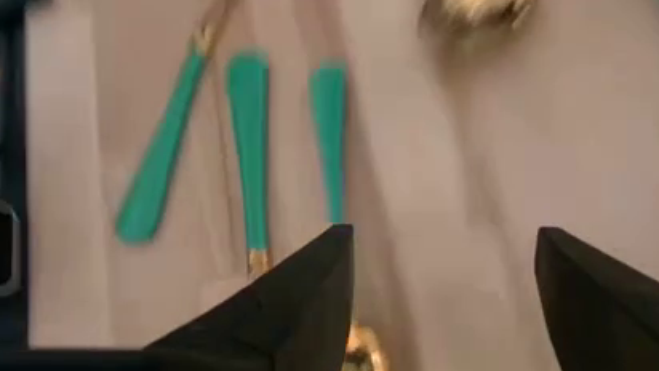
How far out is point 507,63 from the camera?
227 mm

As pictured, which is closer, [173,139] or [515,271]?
[515,271]

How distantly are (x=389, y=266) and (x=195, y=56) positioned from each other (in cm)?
15.1

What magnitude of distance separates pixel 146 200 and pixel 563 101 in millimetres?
205

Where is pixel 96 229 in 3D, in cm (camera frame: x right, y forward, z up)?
(-11.6, 27.9, -2.2)

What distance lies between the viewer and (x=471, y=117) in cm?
22.8

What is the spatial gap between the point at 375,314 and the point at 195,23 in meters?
0.182

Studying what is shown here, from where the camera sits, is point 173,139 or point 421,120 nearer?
point 421,120

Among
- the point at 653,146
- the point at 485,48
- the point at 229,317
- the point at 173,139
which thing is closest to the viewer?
the point at 229,317

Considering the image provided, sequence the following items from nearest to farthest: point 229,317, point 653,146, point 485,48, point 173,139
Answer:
point 229,317
point 653,146
point 485,48
point 173,139

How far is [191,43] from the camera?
0.929 feet

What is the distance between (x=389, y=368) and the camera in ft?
0.712

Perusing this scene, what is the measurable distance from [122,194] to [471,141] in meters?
0.177

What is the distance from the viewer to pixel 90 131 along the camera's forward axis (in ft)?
0.965

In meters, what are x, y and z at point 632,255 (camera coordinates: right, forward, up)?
(0.121, 0.194, -0.028)

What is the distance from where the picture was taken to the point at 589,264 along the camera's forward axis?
0.083 m

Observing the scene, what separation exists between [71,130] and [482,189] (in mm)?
222

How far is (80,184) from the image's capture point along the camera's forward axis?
28.8cm

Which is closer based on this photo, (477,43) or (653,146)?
(653,146)

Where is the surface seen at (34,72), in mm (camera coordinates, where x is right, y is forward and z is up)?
(-168, 316, 66)

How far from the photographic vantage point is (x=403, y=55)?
0.803ft

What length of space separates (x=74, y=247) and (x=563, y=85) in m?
0.251

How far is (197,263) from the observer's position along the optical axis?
0.840ft
